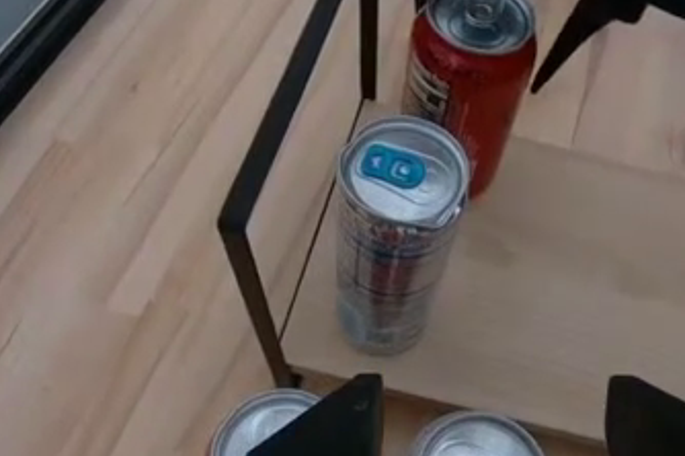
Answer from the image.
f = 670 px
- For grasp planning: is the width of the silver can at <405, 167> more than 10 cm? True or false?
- false
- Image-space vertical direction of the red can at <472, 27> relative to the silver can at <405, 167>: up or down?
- up
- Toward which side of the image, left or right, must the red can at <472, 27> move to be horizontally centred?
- left
